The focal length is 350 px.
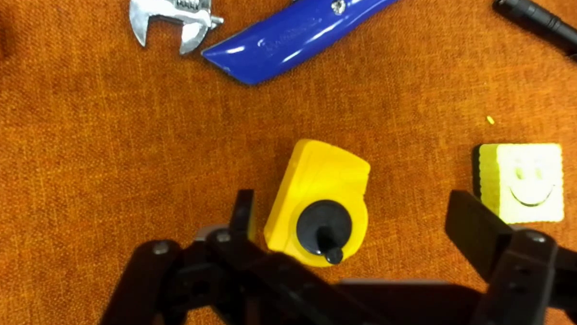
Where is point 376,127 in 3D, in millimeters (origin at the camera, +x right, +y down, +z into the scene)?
(56, -22, 223)

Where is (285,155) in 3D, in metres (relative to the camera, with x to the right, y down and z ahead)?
(-0.002, -0.004, 0.209)

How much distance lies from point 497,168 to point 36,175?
26.0cm

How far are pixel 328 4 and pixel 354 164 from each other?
9.0 cm

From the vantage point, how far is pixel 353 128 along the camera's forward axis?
22.0cm

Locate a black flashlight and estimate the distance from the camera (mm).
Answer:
(552,26), 237 mm

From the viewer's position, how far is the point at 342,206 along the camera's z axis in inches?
7.16

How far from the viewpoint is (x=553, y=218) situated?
22.5cm

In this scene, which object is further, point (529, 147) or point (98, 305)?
point (529, 147)

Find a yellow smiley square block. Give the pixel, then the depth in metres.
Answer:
(531, 182), 0.221 metres

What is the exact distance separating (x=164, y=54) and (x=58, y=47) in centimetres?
5.2

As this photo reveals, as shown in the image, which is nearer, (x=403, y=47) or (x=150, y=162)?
(x=150, y=162)

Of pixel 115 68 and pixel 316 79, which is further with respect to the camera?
pixel 316 79

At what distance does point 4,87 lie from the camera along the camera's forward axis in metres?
0.177

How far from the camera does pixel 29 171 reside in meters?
0.178

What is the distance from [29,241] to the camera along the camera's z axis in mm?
177

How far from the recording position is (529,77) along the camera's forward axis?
0.813 feet

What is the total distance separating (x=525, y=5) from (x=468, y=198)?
0.167 m

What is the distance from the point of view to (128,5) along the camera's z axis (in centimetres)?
19.3
